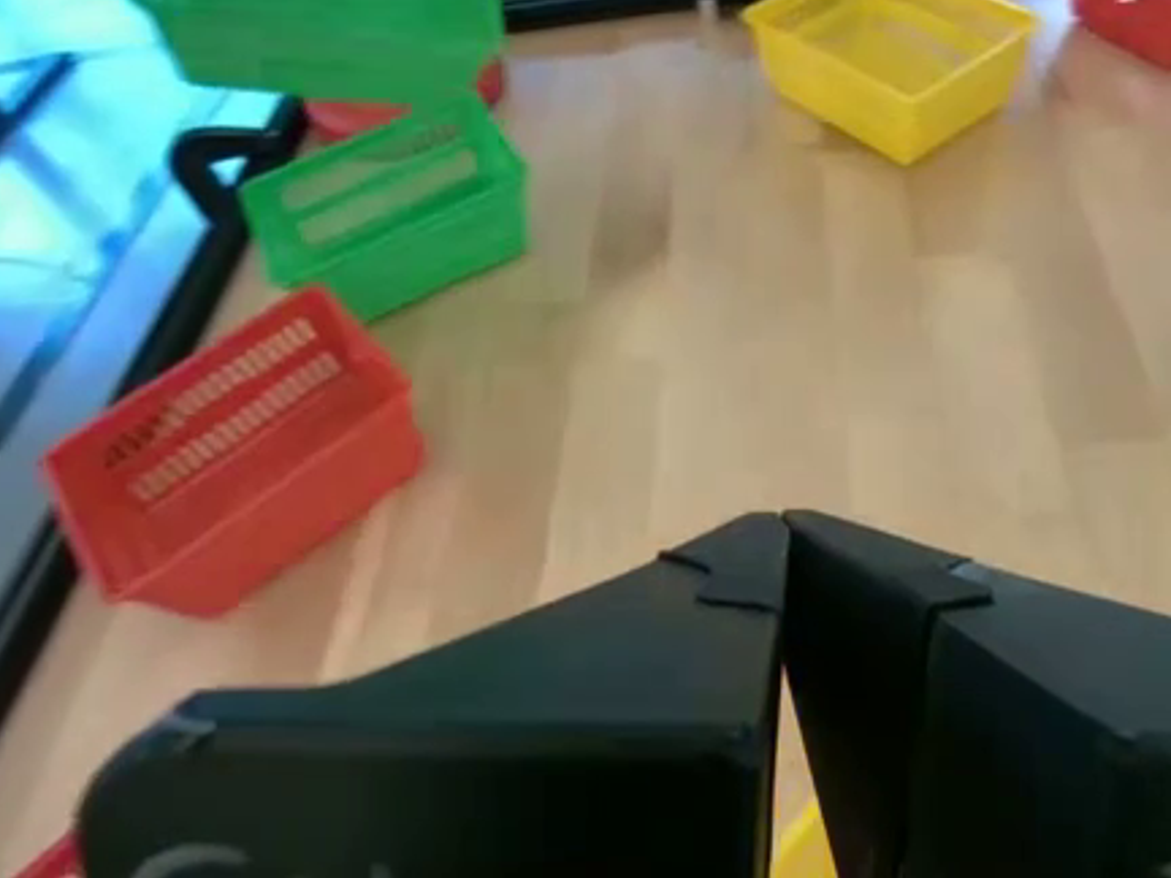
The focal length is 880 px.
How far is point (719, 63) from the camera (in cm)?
65.8
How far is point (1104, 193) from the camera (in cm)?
50.2
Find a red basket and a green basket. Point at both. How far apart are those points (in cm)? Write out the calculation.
Red basket: at (250, 451), depth ~ 47.1 cm
Green basket: at (397, 196), depth ~ 56.5 cm
Offset across the image ~ 16.6 cm
Depth offset = 56.5 - 47.1 = 9.4 cm
Distance = sqrt(offset across the image**2 + depth offset**2) = sqrt(16.6**2 + 9.4**2) = 19.1 cm
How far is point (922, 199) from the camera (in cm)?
52.3
